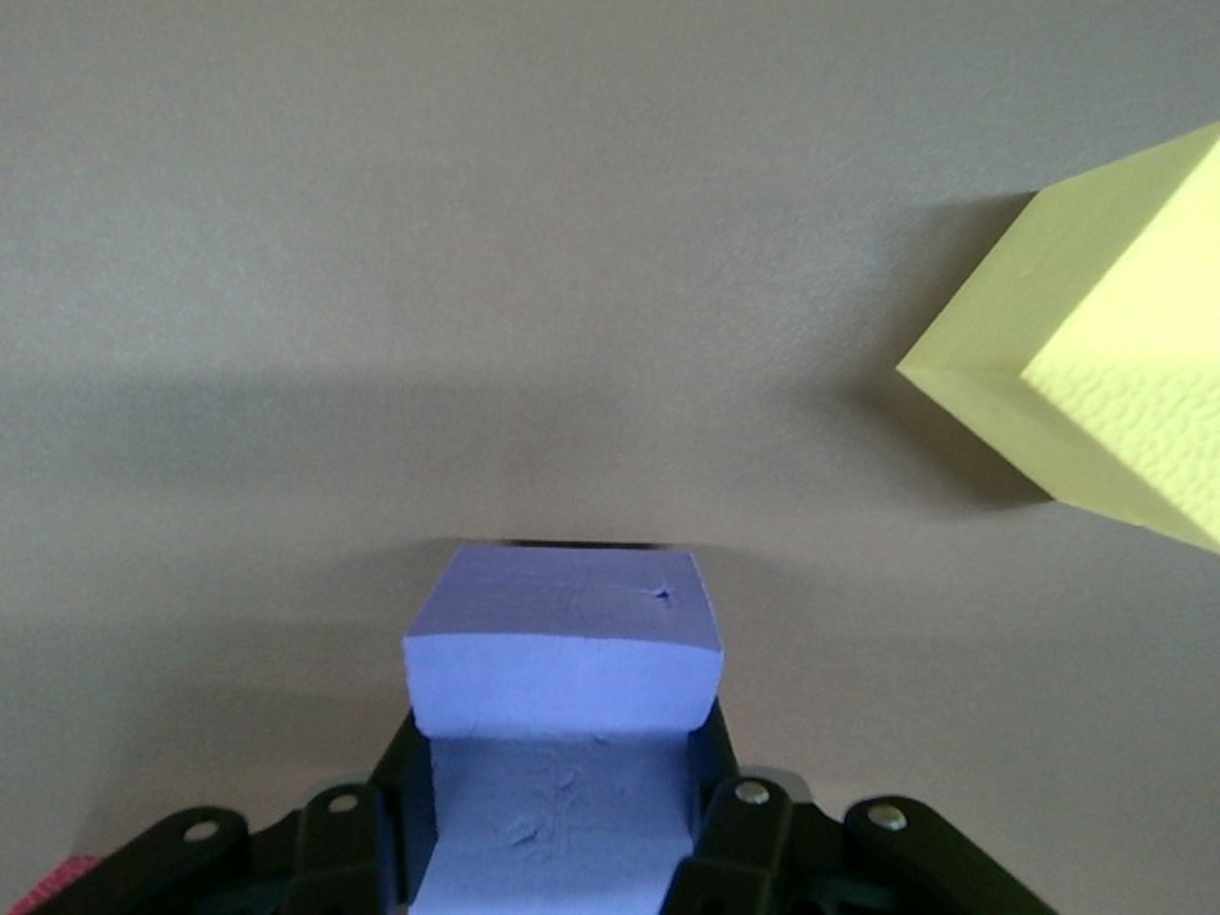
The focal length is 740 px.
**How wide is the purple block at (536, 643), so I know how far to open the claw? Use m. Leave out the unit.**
0.058

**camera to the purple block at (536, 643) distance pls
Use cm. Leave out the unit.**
13.4

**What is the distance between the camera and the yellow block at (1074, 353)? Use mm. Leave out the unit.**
139

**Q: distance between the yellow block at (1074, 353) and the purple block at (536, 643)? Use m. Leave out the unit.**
0.115

